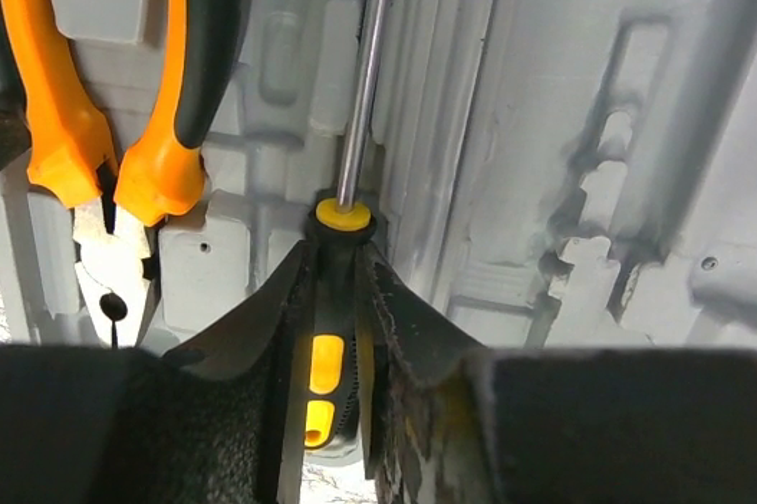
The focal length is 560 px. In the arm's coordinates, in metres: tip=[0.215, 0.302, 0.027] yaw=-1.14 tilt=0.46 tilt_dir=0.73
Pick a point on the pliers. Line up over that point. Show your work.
Pliers: at (158, 175)
Where the gripper would land: (335, 251)
Gap right in the image ~ -0.046 m
Gap up in the image ~ 0.019 m
Image right, in the arm's axes = (cos(yaw), sin(yaw)) = (cos(-1.14), sin(-1.14)) = (0.418, -0.909)
Image up, in the arm's axes = (-sin(yaw), cos(yaw)) = (0.909, 0.418)
Move = gap right * image right + gap up * image up = -0.046 * (0.418, -0.909) + 0.019 * (0.909, 0.418) = (-0.002, 0.050) m
Goal = tip + move = (0.215, 0.302) + (-0.002, 0.050) = (0.213, 0.352) m
Distance to move = sqrt((-0.002)**2 + 0.050**2) = 0.050 m
Already lined up (within 0.02 m)? 0.050 >= 0.02, so no
